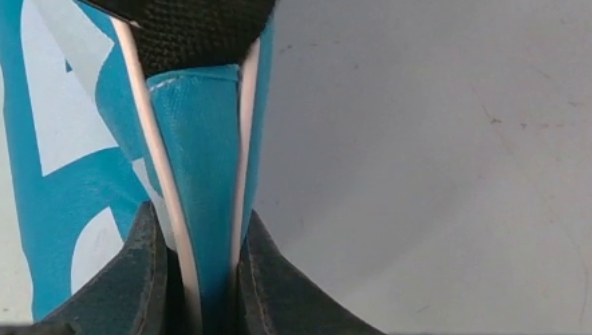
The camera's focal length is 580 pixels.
Distance between the point at (156, 295) and the point at (319, 107) please
(in millimeters) Say it as you would aloud.
Two hundred sixty-six millimetres.
distance from camera to the point at (156, 295) (millimeters)? Say it as you would aloud.
Eighty-seven millimetres.
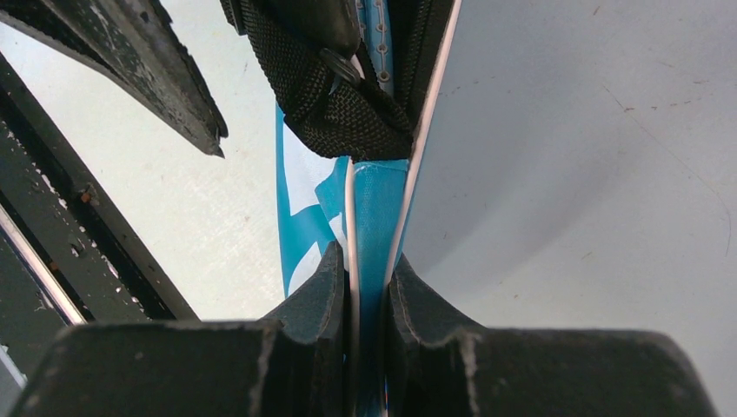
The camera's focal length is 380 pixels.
Distance between the point at (599, 43) and the point at (649, 306) please
(in millimeters) Say it as you would aloud.
Two hundred twenty-two millimetres.
distance from camera to the point at (21, 116) (millimeters)? Say it as you would aloud.
Three hundred forty-six millimetres.
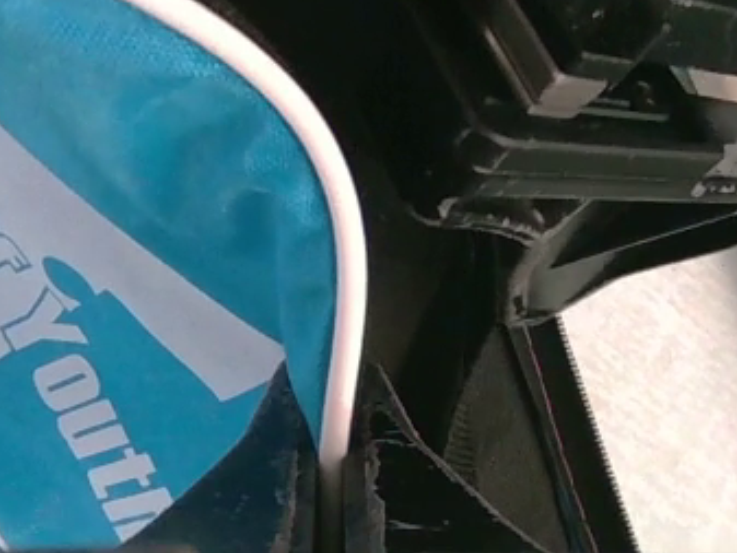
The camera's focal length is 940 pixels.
Distance between the point at (407, 136) and the point at (700, 516) please
(in millimeters) Say it as you would aloud.
One hundred ninety-eight millimetres.
distance from camera to the point at (519, 60) (millimeters)? Say it as you would aloud.
One hundred nine millimetres.
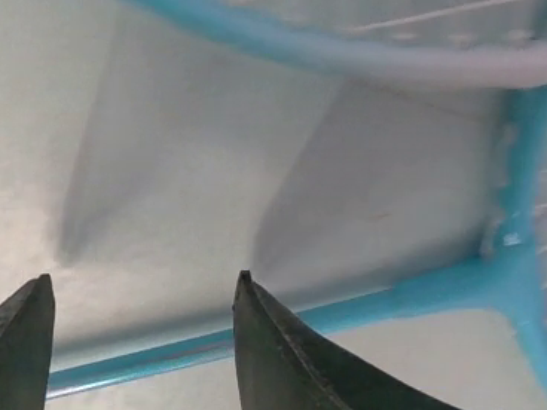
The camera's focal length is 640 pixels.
Distance between the point at (440, 23) and the point at (211, 385) please
(in millimeters) Say it as you would aloud.
One hundred seven millimetres.
distance from camera to the point at (518, 173) (millimeters)? Say it as you would aloud.
One hundred forty-seven millimetres.
